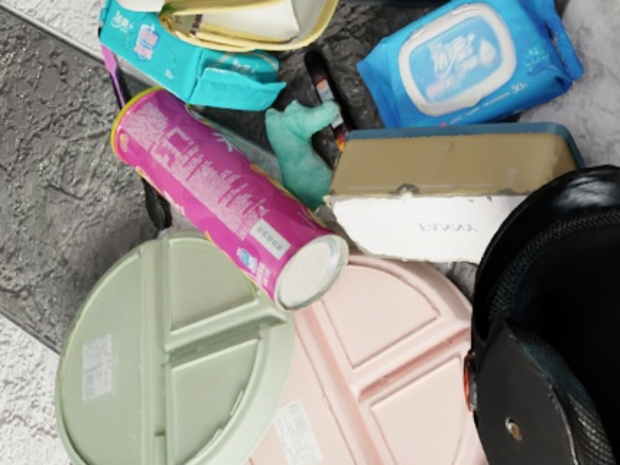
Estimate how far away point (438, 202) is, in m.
0.876
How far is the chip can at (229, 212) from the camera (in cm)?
101.0
